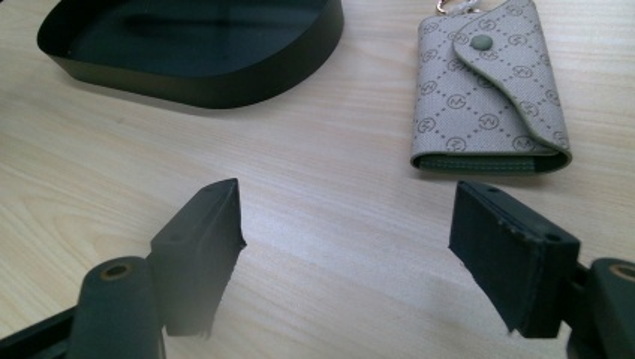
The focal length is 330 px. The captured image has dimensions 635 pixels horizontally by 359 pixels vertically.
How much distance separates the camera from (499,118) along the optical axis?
147 millimetres

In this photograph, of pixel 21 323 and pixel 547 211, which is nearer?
pixel 547 211

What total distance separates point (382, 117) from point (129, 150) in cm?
17.3

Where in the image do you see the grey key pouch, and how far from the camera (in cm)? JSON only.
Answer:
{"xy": [485, 90], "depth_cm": 15.5}

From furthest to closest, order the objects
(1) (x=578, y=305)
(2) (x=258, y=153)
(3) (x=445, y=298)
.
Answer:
(2) (x=258, y=153), (3) (x=445, y=298), (1) (x=578, y=305)

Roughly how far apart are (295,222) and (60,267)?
142 mm

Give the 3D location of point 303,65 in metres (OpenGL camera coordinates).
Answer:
(-0.009, 0.075, -0.213)

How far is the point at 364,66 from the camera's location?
21.5 cm

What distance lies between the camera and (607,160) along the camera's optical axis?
0.147 meters

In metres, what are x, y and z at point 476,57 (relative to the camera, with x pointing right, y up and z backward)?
(0.079, 0.060, -0.159)

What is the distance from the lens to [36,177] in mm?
234

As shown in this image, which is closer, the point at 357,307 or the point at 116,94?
the point at 357,307

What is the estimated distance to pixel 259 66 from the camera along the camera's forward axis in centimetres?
19.7

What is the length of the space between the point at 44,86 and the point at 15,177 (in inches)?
4.32

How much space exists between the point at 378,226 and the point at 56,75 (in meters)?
0.336

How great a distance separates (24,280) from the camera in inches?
7.40

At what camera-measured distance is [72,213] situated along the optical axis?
0.679ft

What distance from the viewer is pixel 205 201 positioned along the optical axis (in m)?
0.085
